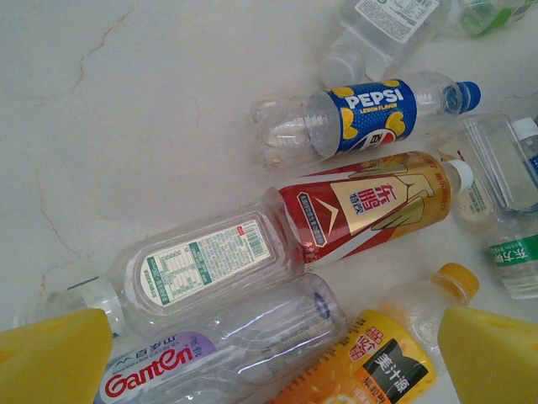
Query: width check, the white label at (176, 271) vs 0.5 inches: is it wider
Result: yep
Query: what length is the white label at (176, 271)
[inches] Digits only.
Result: 3.0
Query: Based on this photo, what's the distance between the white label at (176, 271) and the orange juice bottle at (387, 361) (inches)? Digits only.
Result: 5.6
